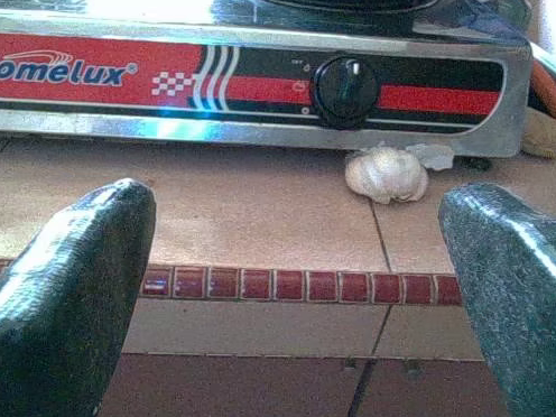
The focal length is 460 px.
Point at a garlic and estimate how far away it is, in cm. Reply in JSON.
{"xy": [382, 174], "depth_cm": 30.4}
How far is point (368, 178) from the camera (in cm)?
30.8
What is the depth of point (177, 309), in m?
0.268
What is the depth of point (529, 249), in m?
0.070
